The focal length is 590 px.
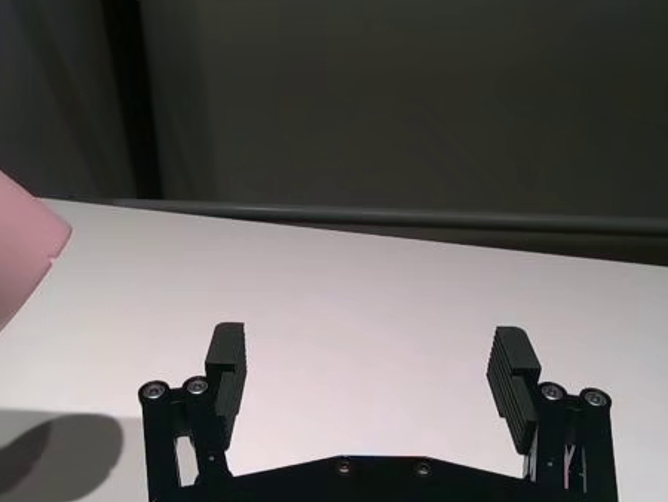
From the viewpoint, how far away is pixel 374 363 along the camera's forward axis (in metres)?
0.332

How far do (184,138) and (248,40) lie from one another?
19.7 cm

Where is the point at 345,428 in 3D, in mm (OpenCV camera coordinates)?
(5, 88, 289)

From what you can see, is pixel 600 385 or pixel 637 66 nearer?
pixel 600 385

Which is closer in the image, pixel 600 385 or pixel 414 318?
pixel 600 385

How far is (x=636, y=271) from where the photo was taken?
419 mm

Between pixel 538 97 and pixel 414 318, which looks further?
pixel 538 97

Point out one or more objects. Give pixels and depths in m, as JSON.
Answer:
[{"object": "worktop", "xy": [475, 309], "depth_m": 0.378}]

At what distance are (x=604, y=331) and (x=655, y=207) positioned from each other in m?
0.673

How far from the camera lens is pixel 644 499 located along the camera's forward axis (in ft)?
0.826

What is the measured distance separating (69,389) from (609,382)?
0.295 metres

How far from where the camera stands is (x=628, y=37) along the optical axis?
31.71 inches

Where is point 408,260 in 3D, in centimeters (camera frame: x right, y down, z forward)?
(5.5, 0.7, 43.3)

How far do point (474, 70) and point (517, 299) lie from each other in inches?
21.61

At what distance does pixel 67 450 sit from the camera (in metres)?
0.276

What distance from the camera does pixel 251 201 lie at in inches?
39.19

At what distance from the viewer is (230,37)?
865 mm

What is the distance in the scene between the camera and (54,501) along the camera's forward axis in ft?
0.824
